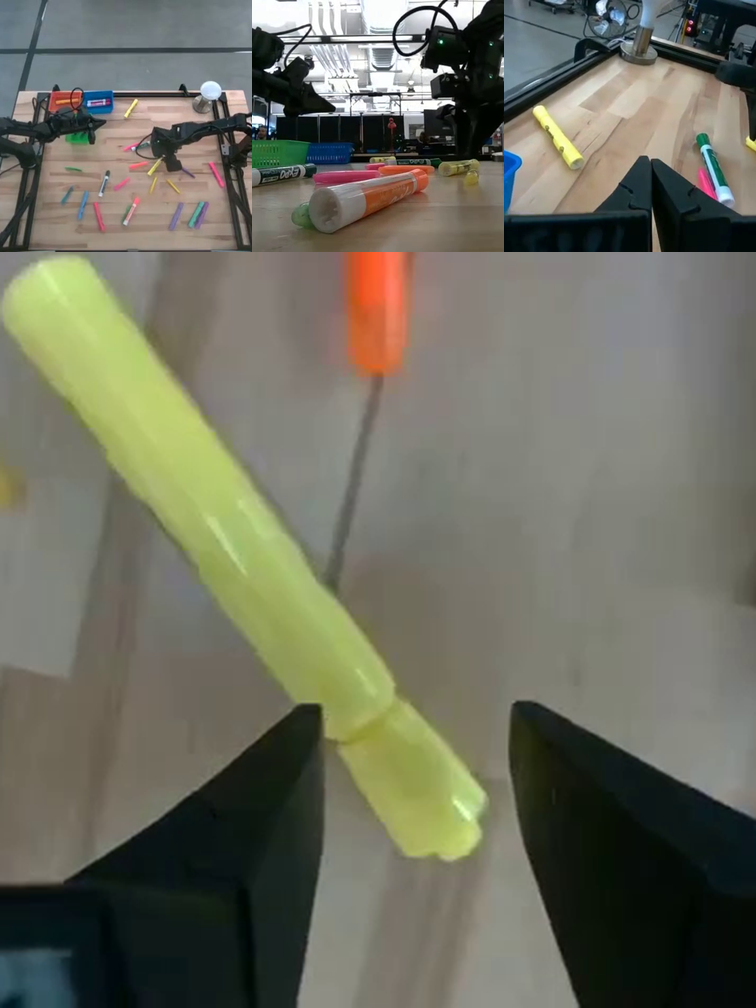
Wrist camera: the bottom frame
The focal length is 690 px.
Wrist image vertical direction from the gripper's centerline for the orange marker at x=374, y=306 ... Up
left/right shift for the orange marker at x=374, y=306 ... 1 cm left
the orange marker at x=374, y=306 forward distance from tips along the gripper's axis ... 4 cm
